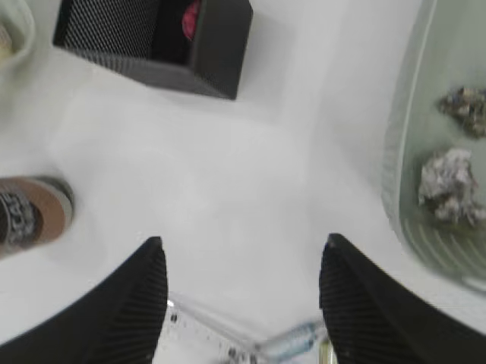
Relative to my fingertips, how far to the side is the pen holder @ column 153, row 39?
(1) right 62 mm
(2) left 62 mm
2

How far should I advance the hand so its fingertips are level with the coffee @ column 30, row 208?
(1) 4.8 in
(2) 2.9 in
1

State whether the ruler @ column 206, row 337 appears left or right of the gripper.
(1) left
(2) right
1

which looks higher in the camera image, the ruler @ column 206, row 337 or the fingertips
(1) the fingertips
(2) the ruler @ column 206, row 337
1

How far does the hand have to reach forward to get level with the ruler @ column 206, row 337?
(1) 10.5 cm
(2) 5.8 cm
1

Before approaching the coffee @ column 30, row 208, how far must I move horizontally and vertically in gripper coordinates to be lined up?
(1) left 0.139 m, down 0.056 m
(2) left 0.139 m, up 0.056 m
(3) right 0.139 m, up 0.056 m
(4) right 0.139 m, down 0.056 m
1

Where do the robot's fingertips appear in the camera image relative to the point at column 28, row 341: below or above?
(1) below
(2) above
2

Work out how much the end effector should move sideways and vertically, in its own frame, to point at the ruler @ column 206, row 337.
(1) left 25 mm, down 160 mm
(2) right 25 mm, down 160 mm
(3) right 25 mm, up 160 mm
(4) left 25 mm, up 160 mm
1

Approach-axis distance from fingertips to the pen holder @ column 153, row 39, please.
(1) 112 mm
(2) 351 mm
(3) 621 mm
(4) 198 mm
4

